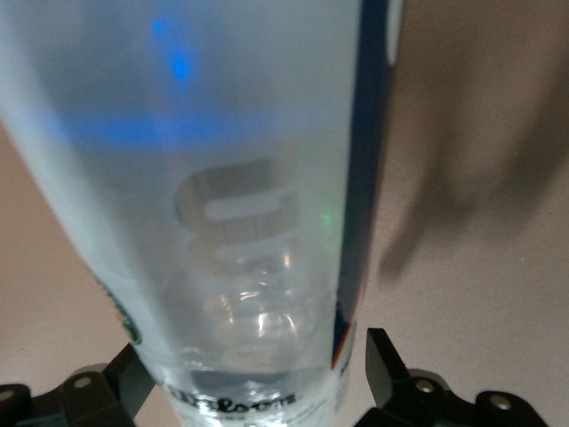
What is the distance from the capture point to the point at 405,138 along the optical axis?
0.365ft

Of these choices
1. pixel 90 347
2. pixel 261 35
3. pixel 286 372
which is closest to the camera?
pixel 261 35

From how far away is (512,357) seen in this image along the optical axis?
0.177 metres

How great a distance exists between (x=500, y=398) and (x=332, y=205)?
76 mm

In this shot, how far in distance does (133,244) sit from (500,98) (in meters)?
0.128

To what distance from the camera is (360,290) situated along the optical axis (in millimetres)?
158

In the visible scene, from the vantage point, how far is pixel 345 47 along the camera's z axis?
9.3 centimetres

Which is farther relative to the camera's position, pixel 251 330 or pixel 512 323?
pixel 512 323

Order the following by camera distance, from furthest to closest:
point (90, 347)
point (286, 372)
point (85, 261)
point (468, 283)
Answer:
point (90, 347) > point (85, 261) > point (468, 283) > point (286, 372)

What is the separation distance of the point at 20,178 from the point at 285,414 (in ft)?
0.485

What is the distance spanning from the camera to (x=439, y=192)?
0.400 ft

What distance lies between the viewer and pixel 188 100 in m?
0.099

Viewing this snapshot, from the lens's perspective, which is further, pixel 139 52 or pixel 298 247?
pixel 298 247

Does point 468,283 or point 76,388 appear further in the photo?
point 468,283

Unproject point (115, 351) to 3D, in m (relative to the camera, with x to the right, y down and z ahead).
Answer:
(-0.124, 0.097, 0.246)

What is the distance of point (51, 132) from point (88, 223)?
35mm

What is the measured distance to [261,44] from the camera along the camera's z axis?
9.0 cm

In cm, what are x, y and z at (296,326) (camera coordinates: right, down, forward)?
(0.4, 4.2, 13.2)

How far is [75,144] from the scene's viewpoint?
0.378 feet

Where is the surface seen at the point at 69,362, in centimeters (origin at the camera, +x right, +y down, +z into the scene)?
(-17.3, 11.5, 27.1)

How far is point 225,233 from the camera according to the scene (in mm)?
121

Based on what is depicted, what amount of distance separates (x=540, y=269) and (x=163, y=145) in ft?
0.494

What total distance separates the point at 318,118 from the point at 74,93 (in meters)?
0.075
